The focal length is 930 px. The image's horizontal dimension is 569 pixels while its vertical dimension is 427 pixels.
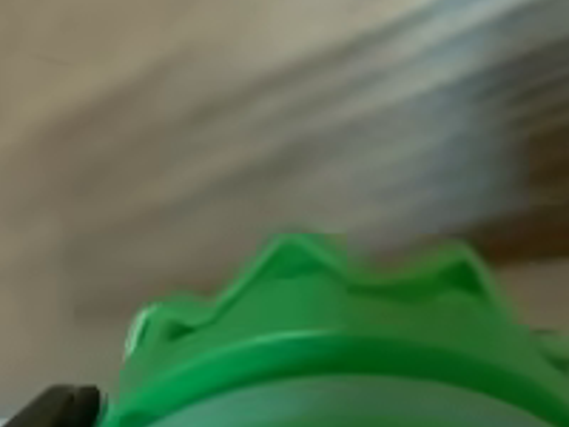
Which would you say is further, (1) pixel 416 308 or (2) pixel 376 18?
(2) pixel 376 18

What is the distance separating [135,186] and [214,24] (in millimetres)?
60

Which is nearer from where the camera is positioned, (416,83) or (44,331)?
(416,83)

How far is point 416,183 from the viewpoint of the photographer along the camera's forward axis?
10.47 inches

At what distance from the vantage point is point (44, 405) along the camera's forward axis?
90 mm

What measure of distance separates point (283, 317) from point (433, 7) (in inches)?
7.44

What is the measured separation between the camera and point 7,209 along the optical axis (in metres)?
0.322

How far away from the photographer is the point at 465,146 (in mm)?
258

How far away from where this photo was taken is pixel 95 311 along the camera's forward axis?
1.040ft

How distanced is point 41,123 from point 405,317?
0.817 ft

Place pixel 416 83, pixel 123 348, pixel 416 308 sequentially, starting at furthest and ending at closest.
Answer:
pixel 123 348, pixel 416 83, pixel 416 308

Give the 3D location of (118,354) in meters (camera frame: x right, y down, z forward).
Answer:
(-0.055, 0.046, 0.317)

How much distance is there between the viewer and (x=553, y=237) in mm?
255

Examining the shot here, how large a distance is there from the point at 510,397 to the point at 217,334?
1.02 inches

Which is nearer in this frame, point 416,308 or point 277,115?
point 416,308

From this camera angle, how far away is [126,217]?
30.5cm

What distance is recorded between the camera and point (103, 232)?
1.016ft

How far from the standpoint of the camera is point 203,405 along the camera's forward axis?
0.078 m

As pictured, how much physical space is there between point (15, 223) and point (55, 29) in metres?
0.068

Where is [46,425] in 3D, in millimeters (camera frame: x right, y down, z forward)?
(-21, 19, 87)

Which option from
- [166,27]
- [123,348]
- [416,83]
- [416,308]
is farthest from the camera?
[123,348]

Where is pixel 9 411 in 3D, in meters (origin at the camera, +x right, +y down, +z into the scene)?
(-0.096, 0.068, 0.339)

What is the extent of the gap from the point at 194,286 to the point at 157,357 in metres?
0.215
